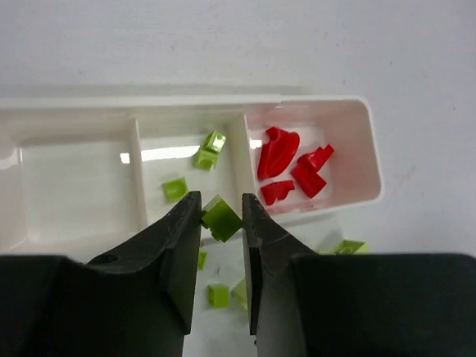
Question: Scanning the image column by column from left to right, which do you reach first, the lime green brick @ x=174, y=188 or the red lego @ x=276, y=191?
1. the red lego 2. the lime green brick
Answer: 2.

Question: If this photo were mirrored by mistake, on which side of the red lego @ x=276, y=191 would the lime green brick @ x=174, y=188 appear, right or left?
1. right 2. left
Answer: 1.

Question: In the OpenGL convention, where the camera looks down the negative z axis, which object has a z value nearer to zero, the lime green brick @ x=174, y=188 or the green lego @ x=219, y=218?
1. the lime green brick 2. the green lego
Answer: 2.

